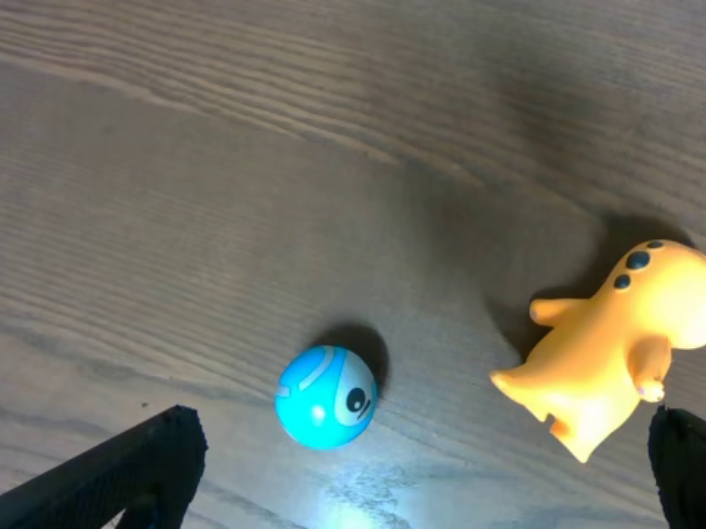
- Which side of the gripper, from the camera's view, would an incorrect description put the yellow dinosaur toy on, left or right?
- Left.
- Dragging the yellow dinosaur toy to the left in the image: toward the centre or away from the centre?
- Toward the centre.
